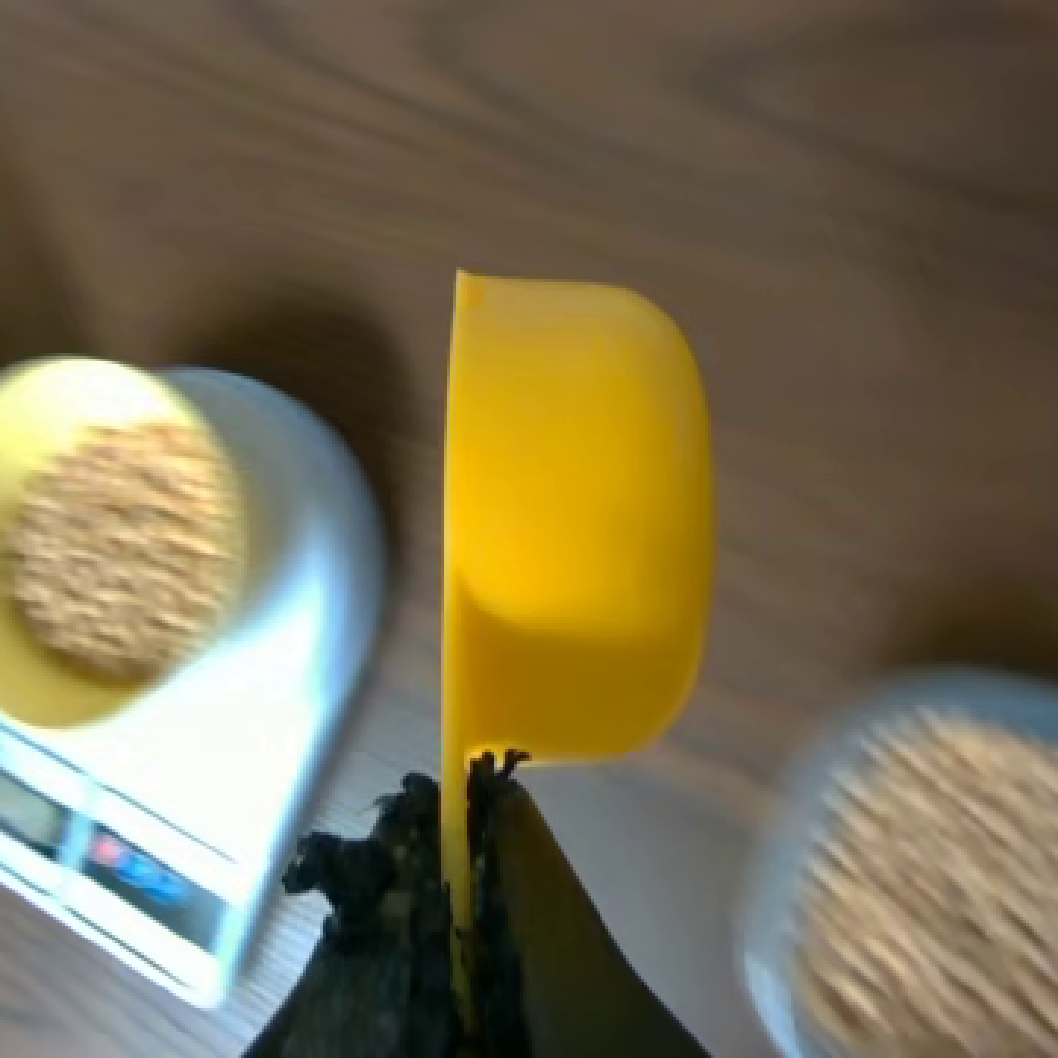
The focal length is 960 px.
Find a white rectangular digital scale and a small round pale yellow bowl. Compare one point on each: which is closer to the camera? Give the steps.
White rectangular digital scale: at (127, 818), depth: about 35.9 cm
Small round pale yellow bowl: at (48, 398), depth: about 32.0 cm
Compare the depths: 32.0 < 35.9
Closer: small round pale yellow bowl
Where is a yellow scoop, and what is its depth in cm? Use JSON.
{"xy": [577, 439], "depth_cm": 9.7}
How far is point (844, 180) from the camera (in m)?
0.32
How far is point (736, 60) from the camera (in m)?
0.34
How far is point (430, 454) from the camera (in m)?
0.36
